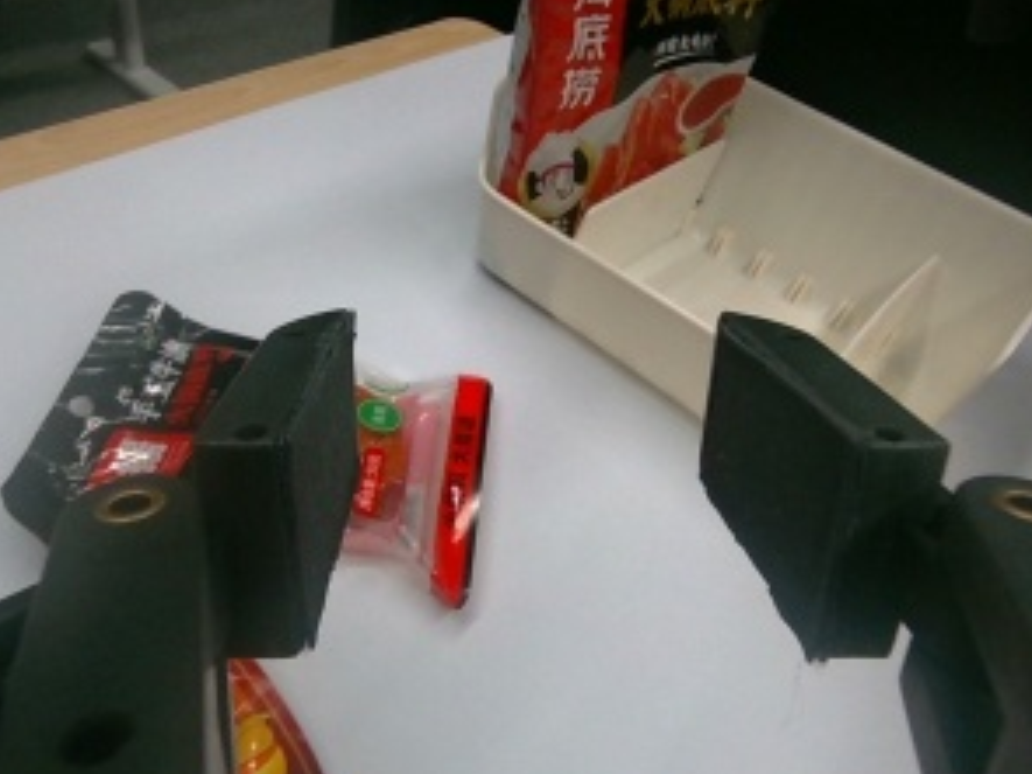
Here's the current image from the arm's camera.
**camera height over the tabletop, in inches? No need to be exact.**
It's 9 inches up.

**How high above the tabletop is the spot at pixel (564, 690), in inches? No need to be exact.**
Its height is 0 inches.

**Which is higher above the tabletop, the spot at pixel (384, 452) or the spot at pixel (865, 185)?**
It's the spot at pixel (865, 185).

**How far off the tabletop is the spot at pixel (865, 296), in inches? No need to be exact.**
It's 1 inch up.

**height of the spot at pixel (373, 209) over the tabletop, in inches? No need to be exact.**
It's 0 inches up.

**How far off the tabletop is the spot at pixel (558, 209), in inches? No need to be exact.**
It's 2 inches up.

